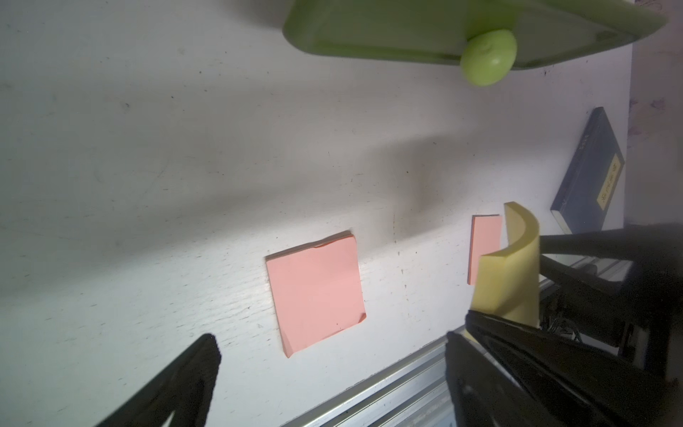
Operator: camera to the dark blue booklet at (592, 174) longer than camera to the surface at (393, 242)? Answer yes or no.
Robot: yes
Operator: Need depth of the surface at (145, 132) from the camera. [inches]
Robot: 5.8 in
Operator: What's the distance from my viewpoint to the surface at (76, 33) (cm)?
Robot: 13.0 cm
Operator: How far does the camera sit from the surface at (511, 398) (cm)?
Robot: 6.8 cm
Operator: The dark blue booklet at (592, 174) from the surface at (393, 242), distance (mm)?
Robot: 386 mm
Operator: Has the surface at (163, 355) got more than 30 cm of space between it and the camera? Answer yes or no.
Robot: no
